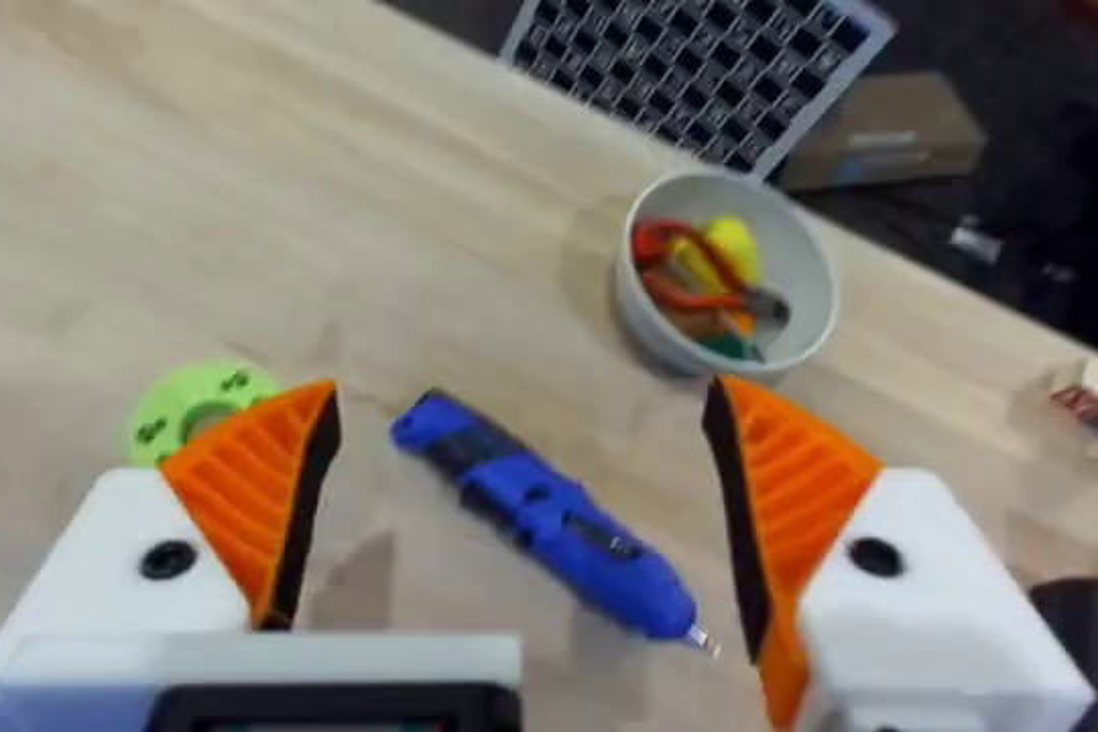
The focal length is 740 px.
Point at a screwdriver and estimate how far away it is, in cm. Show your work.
Location: (550, 513)
Endpoints: (413, 407), (704, 643)
Size in the image = √((704 − 413)² + (643 − 407)²) = 375 px
Actual size ≈ 22.7 cm
Distance = focal length × actual size / size in the image = 740 × 22.7 / 375 = 44.8 cm
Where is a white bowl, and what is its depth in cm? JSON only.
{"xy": [733, 273], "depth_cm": 49.6}
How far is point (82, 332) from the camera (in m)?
0.438
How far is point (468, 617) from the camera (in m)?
0.427
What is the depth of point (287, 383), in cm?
45.6
